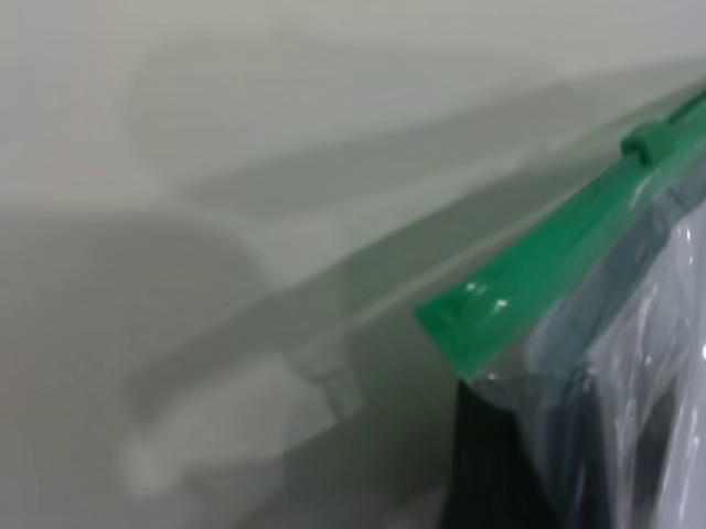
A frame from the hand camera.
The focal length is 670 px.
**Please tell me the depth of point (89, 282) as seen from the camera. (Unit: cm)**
about 10.6 centimetres

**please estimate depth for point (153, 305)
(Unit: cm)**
about 11.0 centimetres

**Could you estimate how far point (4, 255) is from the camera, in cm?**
about 9.8 centimetres

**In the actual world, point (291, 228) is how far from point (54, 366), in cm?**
about 4.5 centimetres

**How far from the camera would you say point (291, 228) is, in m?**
about 0.123 metres

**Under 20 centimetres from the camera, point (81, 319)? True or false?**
true

